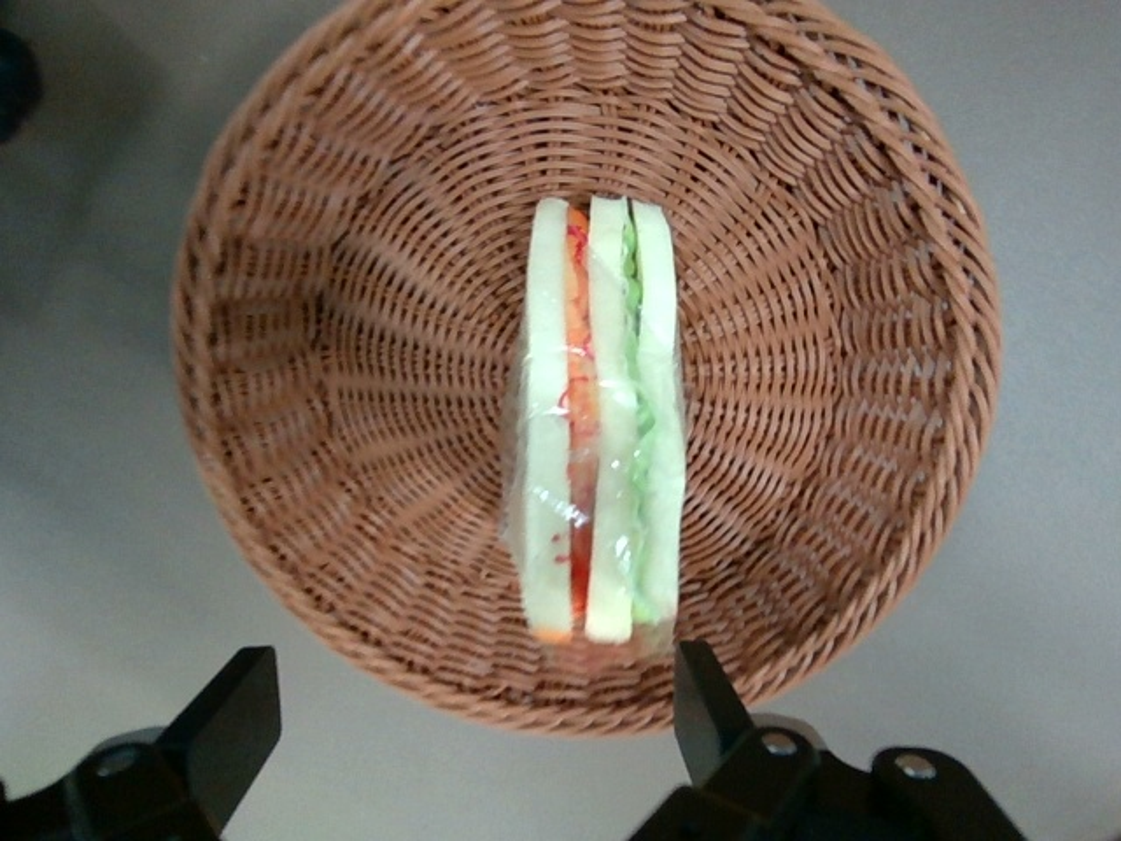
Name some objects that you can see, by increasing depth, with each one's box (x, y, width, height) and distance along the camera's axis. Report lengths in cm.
1. wrapped sandwich: [506, 198, 179, 452], 19.4 cm
2. brown wicker basket: [173, 0, 825, 734], 27.7 cm

